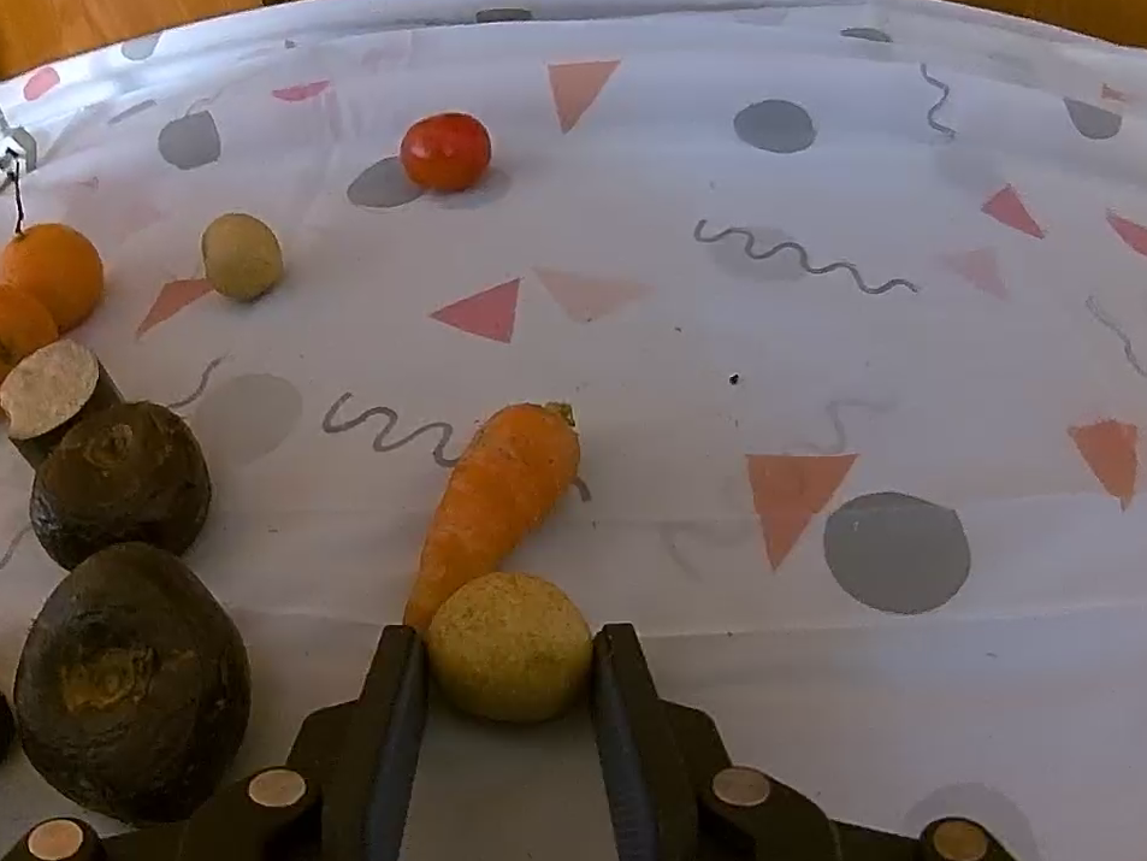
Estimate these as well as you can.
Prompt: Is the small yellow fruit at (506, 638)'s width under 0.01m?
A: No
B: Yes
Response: A

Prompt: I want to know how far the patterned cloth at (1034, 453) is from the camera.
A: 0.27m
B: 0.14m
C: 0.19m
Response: B

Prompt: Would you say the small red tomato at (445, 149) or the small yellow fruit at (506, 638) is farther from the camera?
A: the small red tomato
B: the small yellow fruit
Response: A

